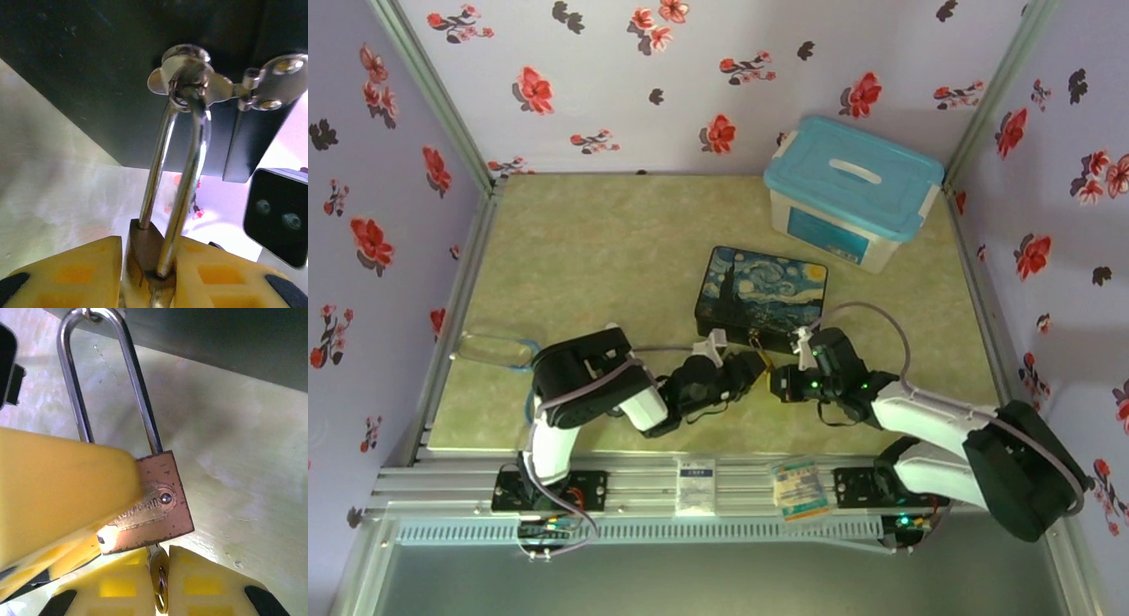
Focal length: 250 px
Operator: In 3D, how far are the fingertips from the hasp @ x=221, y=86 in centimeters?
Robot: 6.2
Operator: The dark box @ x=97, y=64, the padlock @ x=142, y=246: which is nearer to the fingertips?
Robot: padlock
